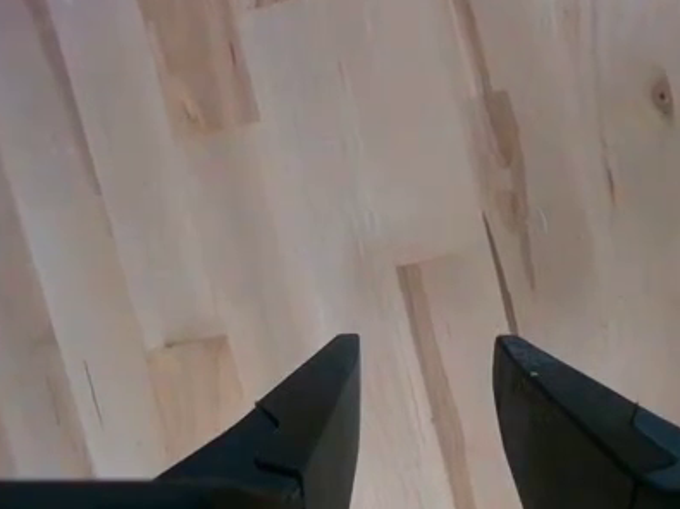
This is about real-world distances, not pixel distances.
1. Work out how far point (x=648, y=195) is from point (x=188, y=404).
234 millimetres.
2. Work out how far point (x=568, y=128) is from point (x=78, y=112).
228 millimetres.
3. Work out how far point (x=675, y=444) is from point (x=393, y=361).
198 millimetres.
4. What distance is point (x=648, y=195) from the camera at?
229 millimetres.
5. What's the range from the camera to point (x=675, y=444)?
62 millimetres.
